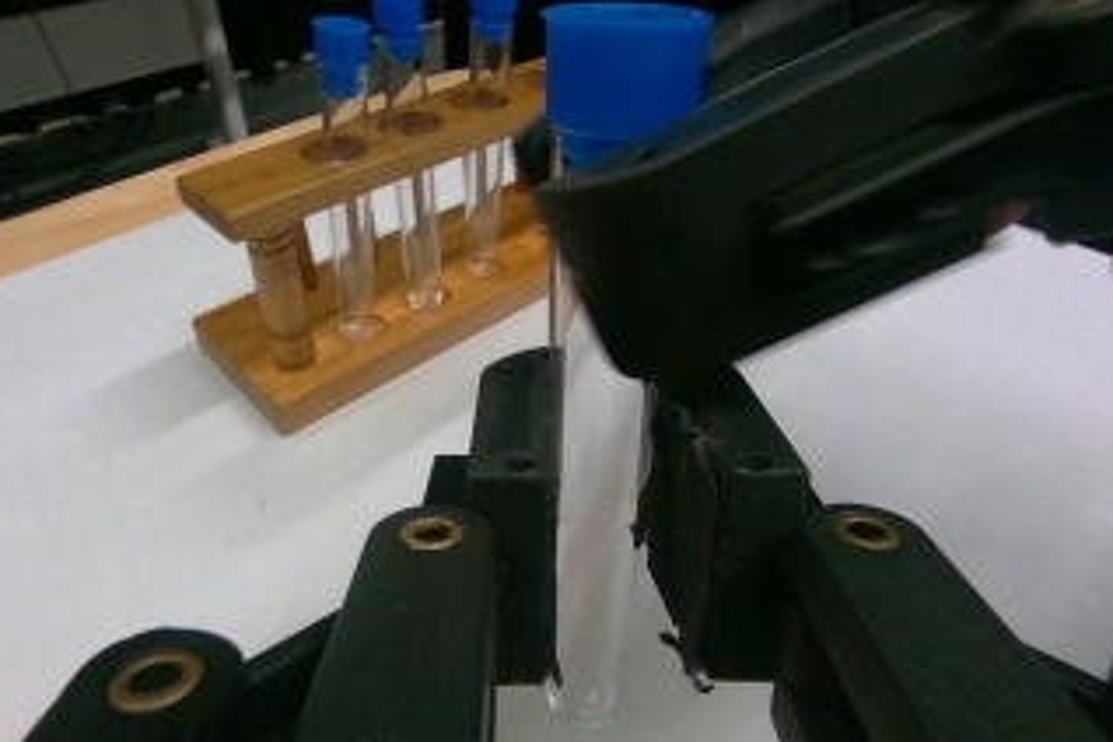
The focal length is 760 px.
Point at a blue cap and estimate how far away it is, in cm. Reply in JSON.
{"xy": [628, 47], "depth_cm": 6.0}
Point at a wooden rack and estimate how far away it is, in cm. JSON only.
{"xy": [302, 372], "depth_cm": 27.0}
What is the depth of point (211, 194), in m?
0.219
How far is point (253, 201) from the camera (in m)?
0.217
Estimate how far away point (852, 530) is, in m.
0.072
